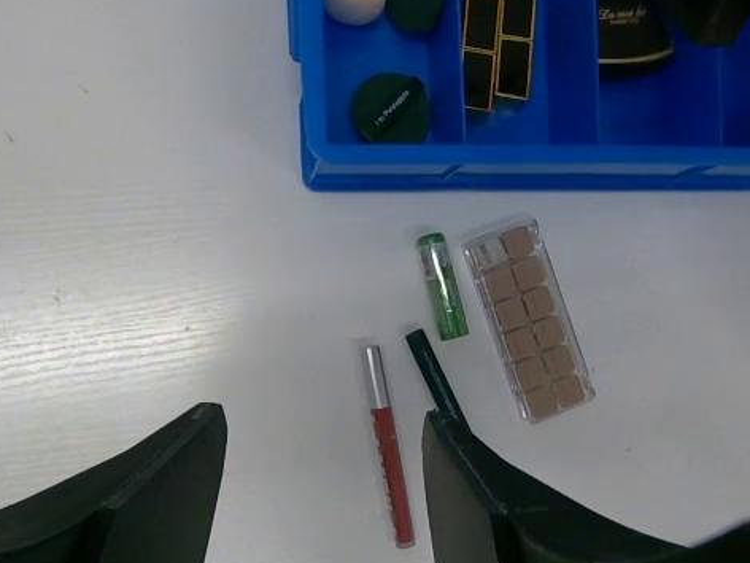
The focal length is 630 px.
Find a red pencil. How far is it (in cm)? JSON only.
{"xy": [388, 465], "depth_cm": 39.8}
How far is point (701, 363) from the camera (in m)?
0.443
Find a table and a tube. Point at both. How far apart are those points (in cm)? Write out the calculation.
Table: at (77, 202), depth ≈ 37.2 cm
Tube: at (440, 287), depth ≈ 39.9 cm
Offset in the image plane ≈ 22.7 cm
Depth offset = 39.9 − 37.2 = 2.7 cm
Distance = √(offset in the image plane² + depth offset²) = √(22.7² + 2.7²) = 22.9 cm
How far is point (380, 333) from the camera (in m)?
0.404
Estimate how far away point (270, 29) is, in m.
0.388
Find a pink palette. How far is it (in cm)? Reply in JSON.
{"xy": [531, 322], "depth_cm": 41.3}
